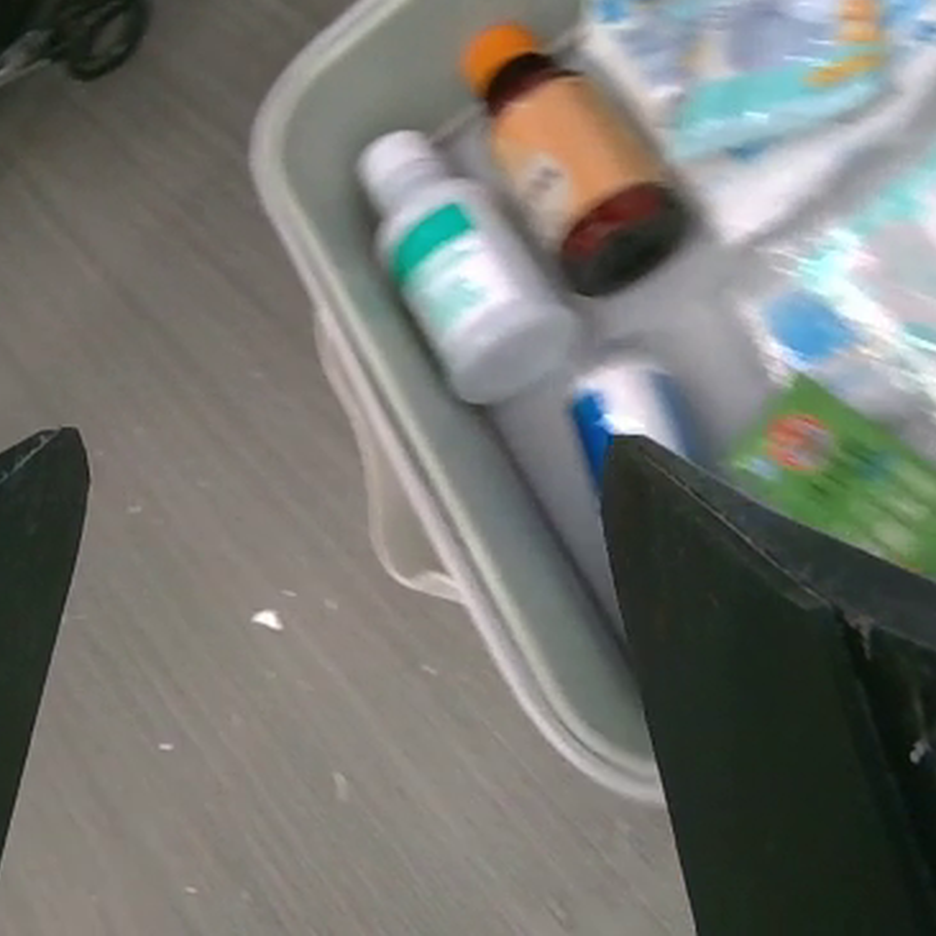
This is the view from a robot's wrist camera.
The side offset from the fingertips to the small green carton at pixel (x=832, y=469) works out to 130 mm right.
Only counting the approach direction, the small green carton is forward of the fingertip plane by 62 mm.
Moving straight along its axis, the tool tip reaches the level of the scissors after 385 mm.
The distance between the lens and the medicine kit is 298 mm.
